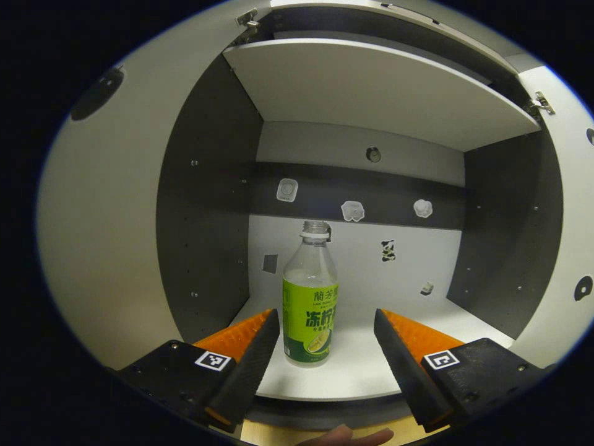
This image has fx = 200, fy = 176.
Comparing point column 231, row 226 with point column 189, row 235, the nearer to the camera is point column 189, row 235.
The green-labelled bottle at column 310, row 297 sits 7 inches from the camera.
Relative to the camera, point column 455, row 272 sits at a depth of 13 inches.
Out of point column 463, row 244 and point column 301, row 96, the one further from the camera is point column 463, row 244.
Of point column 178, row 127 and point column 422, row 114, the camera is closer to point column 178, row 127.
